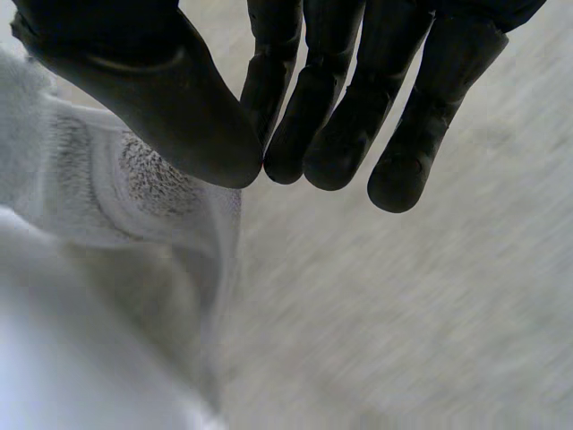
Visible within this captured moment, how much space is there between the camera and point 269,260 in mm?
538

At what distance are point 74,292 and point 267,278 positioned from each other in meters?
0.320

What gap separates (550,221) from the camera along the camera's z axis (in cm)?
43.4

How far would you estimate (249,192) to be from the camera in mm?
567

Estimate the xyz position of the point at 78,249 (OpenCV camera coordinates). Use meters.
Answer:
(-0.381, 0.070, 0.651)

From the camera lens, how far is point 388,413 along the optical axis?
45.4 centimetres

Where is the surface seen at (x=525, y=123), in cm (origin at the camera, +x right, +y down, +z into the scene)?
(31.8, -11.7, 46.0)

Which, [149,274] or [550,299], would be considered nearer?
[550,299]

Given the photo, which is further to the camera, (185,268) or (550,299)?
(185,268)

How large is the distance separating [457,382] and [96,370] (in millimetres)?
466

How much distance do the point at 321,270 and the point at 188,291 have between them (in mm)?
223

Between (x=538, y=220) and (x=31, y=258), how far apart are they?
0.751 m

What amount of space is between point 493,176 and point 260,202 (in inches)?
12.99

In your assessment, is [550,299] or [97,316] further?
[97,316]

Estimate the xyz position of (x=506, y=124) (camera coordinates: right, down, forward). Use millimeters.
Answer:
(298, -117, 467)

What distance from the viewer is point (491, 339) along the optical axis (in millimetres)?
433

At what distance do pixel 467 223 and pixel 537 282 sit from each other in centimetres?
10.5

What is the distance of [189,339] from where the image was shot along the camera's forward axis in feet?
1.833

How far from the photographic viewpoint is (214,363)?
1.770 feet

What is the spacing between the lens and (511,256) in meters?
0.441

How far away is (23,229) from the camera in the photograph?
0.616 meters
